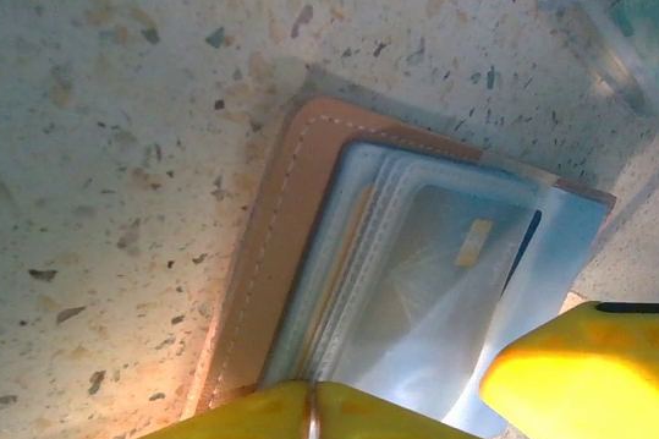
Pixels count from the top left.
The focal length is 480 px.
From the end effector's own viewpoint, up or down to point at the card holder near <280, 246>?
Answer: up
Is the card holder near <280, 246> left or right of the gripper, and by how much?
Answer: 5 mm left
